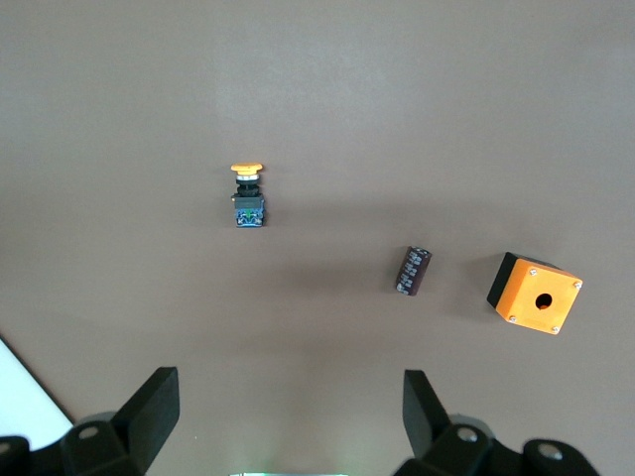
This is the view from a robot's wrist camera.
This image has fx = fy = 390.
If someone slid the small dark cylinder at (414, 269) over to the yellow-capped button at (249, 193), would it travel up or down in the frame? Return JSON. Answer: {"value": "up"}
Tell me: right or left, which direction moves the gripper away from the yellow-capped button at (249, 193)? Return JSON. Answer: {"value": "right"}
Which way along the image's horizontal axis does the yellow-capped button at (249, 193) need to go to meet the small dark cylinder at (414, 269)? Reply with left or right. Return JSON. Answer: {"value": "right"}
